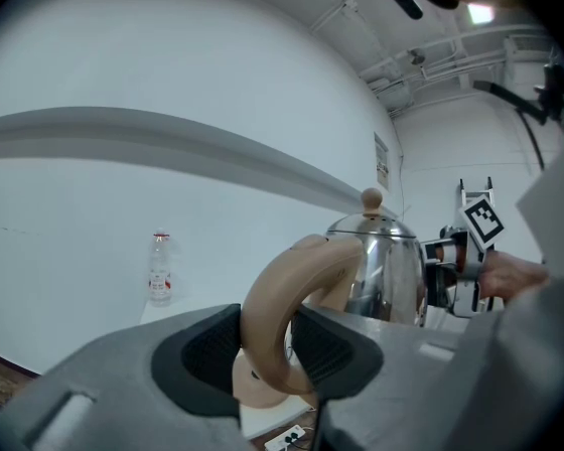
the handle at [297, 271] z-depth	96 millimetres.
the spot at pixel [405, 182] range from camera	1681 millimetres.
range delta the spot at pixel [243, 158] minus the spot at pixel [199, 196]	100 millimetres.
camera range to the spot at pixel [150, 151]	476 millimetres.
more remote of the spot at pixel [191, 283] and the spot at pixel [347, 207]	The spot at pixel [347, 207].
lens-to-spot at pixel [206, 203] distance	629 millimetres.
